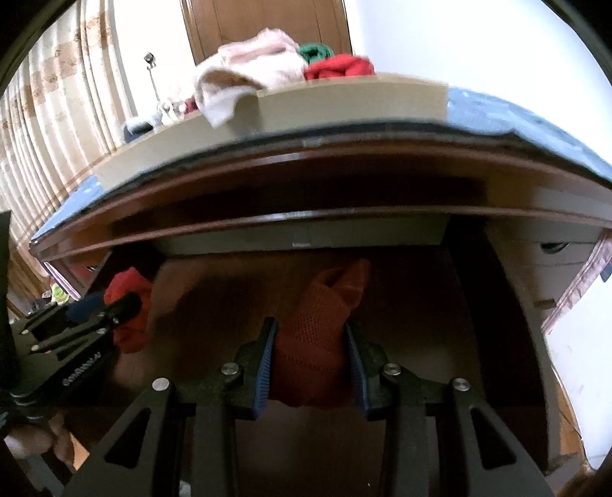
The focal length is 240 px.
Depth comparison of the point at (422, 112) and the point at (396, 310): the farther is the point at (396, 310).
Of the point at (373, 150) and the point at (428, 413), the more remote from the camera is the point at (373, 150).
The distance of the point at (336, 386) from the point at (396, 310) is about 12.4 cm.
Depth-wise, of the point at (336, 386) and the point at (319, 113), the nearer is the point at (336, 386).
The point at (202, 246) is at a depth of 28.3 cm.
